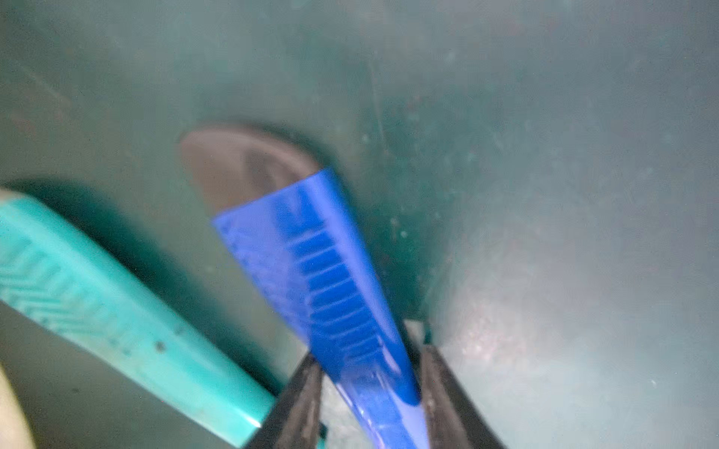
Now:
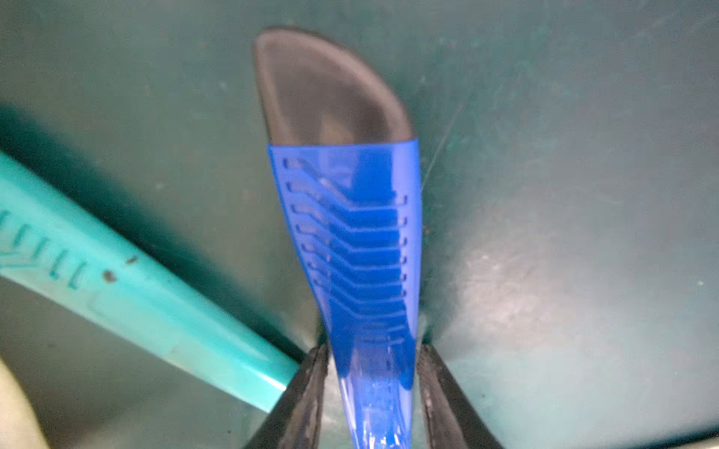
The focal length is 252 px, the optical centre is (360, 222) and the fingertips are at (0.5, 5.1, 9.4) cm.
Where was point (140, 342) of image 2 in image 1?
[173, 402]
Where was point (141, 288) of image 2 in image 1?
[183, 356]
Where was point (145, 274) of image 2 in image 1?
[188, 343]
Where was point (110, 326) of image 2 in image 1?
[153, 389]
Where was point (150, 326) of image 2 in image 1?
[185, 389]
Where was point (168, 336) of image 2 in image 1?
[197, 397]
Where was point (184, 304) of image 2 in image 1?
[216, 369]
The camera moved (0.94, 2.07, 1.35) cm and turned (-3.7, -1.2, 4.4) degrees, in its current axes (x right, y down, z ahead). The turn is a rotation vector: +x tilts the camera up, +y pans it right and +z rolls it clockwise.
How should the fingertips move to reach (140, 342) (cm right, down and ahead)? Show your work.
In image 1: (173, 402)
Lens distortion: small
Corrected for the turn = (173, 402) rotated by (3.7, 1.2, -4.4) degrees = (202, 389)
Shift in x = 202 − 140 = 62 px
Pixels from centre = 202 − 360 = -158 px
Depth = (focal length × move right − pixels from centre × move ahead) ÷ shift = (252 × 0.94 − (-158) × 1.35) ÷ 62 = (236.88 − (-213.3)) ÷ 62 = 450.18 ÷ 62 = 7.3 cm
Right of the camera ≈ -6.4 cm
Down from the camera ≈ 3.2 cm
From the fingertips = (right, down, depth) − fingertips = (-6.4, 3.2, 7.3) − (0.5, 5.1, 9.4) = (-6.9, -1.9, -2.1) cm
Between the fingers? no
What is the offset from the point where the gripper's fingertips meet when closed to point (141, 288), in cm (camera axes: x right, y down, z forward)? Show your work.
In image 1: (183, 356)
Lens distortion: small
Corrected for the turn = (183, 356) rotated by (3.7, 1.2, -4.4) degrees = (206, 346)
Shift in x = 206 − 141 = 65 px
Pixels from centre = 206 − 360 = -154 px
Depth = (focal length × move right − pixels from centre × move ahead) ÷ shift = (252 × 0.94 − (-154) × 1.35) ÷ 65 = (236.88 − (-207.9)) ÷ 65 = 444.78 ÷ 65 = 6.8 cm
Right of the camera = (x − centre x) × depth ÷ focal length = (141 − 360) × 6.8 ÷ 252 = -5.9 cm
Down from the camera = (y − centre y) × depth ÷ focal length = (288 − 222) × 6.8 ÷ 252 = 1.8 cm
From the fingertips = (right, down, depth) − fingertips = (-5.9, 1.8, 6.8) − (0.5, 5.1, 9.4) = (-6.4, -3.3, -2.6) cm
Between the fingers? no
